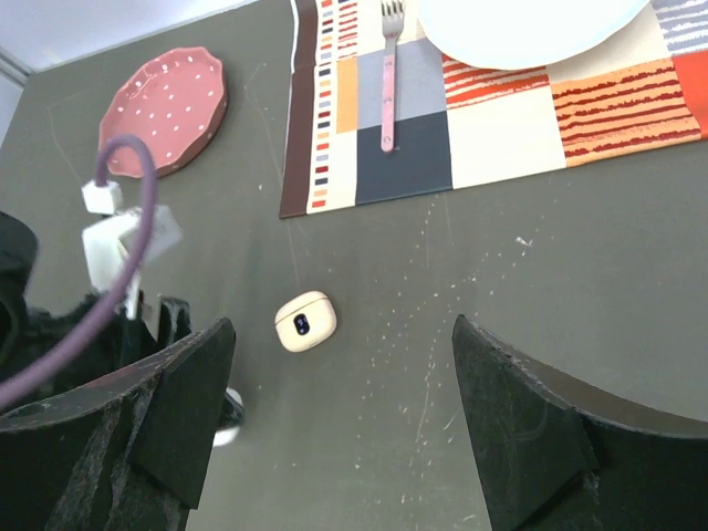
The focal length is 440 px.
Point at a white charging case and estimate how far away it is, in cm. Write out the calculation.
Pixel: (305, 321)
Edges: (278, 335), (332, 308)
Apparent size = sqrt((332 - 278)**2 + (335 - 308)**2) = 60 px
True size ~ 5.3 cm
Distance = focal length * true size / apparent size = 440 * 5.3 / 60 = 38.9 cm
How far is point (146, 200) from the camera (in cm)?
28.8
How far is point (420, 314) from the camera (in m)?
0.36
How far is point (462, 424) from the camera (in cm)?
31.8
